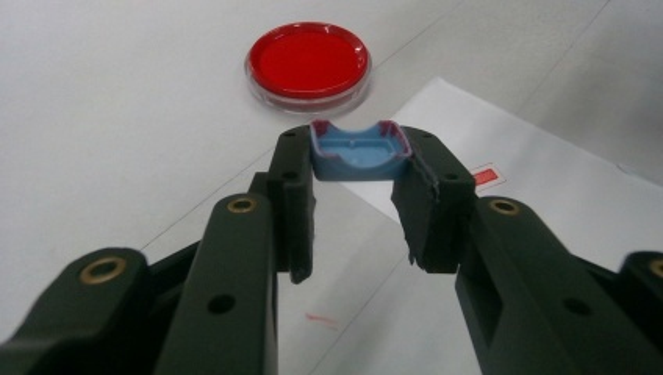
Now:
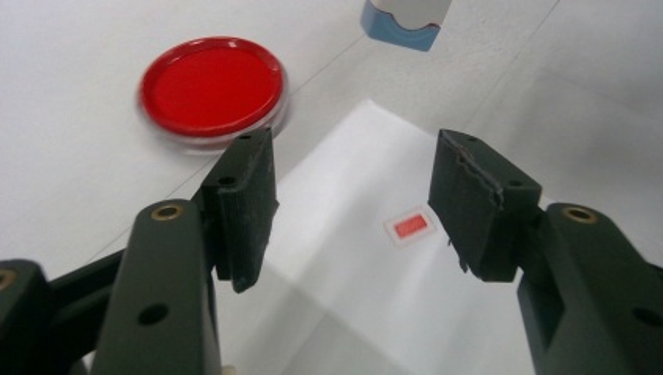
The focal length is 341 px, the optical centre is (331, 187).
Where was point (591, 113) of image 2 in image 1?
[644, 95]
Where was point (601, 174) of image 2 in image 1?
[655, 145]
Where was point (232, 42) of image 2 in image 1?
[326, 28]
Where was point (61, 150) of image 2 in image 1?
[184, 107]
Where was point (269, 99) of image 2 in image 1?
[355, 73]
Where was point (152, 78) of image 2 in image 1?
[259, 49]
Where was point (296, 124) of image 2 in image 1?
[377, 94]
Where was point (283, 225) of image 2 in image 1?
hidden
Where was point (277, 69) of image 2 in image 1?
[362, 51]
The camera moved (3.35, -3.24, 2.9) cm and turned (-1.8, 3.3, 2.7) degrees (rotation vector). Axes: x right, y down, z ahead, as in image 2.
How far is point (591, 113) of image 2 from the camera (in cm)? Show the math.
Same point in image 1: (644, 95)
Lens distortion: small
Corrected for the turn = (644, 95) rotated by (1.8, -3.3, -2.7) degrees = (608, 75)
Disparity in y = 75 - 113 = -38 px
Pixels from centre = 75 - 187 = -112 px
Depth = (focal length * move down - pixels from centre * move ahead) / disparity = (341 * (-3.24) - (-112) * 2.9) / (-38) = (-1104.84 - (-324.8)) / (-38) = -780.04 / (-38) = 20.5 cm
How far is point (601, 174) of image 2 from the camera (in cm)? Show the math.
Same point in image 1: (655, 145)
Lens distortion: small
Corrected for the turn = (655, 145) rotated by (1.8, -3.3, -2.7) degrees = (619, 122)
Disparity in y = 122 - 174 = -52 px
Pixels from centre = 122 - 187 = -65 px
Depth = (focal length * move down - pixels from centre * move ahead) / disparity = (341 * (-3.24) - (-65) * 2.9) / (-52) = (-1104.84 - (-188.5)) / (-52) = -916.34 / (-52) = 17.6 cm
